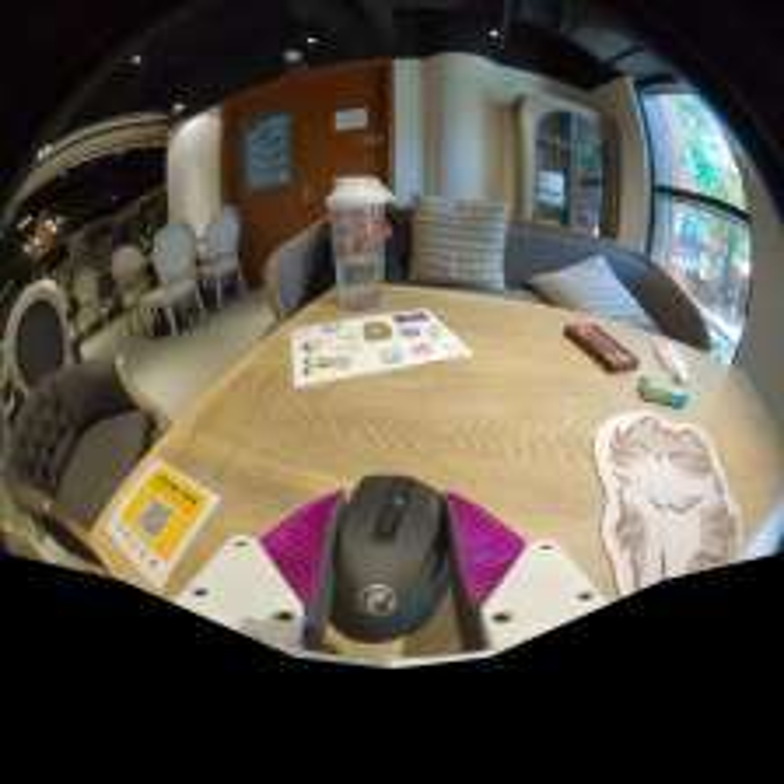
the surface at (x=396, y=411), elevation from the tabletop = 0.00 m
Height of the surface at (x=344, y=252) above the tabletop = 0.10 m
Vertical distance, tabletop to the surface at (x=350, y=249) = 0.11 m
